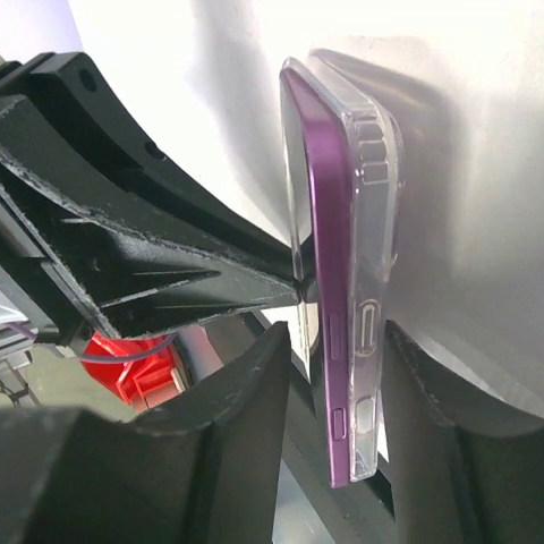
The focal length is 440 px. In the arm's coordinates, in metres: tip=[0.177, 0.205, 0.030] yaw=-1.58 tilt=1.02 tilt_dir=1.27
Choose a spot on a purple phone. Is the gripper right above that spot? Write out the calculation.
Purple phone: at (317, 152)
Spot straight below the gripper: (386, 306)
Error right in the picture ≈ 0.014 m (measured in the arm's xy plane; from this camera angle, the point appears left of the landing spot)
Error up in the picture ≈ 0.068 m
Picture right, in the arm's axes = (cos(yaw), sin(yaw)) = (cos(-1.58), sin(-1.58)) = (-0.009, -1.000)
Picture up, in the arm's axes = (-sin(yaw), cos(yaw)) = (1.000, -0.009)
Move = error right × picture right + error up × picture up = 0.014 × (-0.009, -1.000) + 0.068 × (1.000, -0.009) = (0.068, -0.015) m
New position = tip + move = (0.177, 0.205) + (0.068, -0.015) = (0.245, 0.190) m
Length of the move = √(0.068² + (-0.015)²) = 0.070 m
Lined up (within 0.02 m)? 0.070 ≥ 0.02, so no
